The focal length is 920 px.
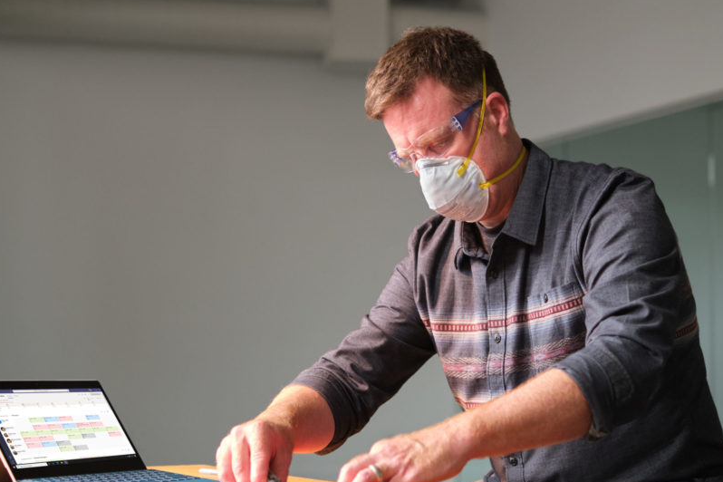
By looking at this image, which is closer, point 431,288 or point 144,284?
point 431,288

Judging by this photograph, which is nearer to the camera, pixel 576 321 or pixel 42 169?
pixel 576 321

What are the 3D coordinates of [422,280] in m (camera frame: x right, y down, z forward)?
(0.14, 0.09, 2.05)

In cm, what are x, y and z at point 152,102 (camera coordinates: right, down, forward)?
(-141, -93, 622)

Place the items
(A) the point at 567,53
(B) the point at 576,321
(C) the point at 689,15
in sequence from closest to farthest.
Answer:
(B) the point at 576,321, (C) the point at 689,15, (A) the point at 567,53

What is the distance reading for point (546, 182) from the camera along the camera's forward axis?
1890 millimetres

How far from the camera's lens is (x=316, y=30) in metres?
6.10

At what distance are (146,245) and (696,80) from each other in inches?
142

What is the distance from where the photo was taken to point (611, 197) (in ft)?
5.65

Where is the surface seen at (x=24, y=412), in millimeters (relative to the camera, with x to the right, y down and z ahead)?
(-668, 340, 1830)

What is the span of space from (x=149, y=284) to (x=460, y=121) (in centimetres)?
449

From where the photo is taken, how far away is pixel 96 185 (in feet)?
20.0

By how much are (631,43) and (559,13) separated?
32.3 inches

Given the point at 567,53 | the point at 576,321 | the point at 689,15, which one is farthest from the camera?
the point at 567,53

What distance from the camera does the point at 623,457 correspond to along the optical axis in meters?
1.64

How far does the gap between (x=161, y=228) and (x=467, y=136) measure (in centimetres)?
447

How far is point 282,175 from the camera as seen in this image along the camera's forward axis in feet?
21.0

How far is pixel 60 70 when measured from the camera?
609cm

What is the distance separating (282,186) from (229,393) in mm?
1462

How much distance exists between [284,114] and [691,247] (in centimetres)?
304

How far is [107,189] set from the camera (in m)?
6.11

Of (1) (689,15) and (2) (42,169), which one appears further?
(2) (42,169)

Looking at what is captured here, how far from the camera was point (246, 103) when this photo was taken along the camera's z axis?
638cm
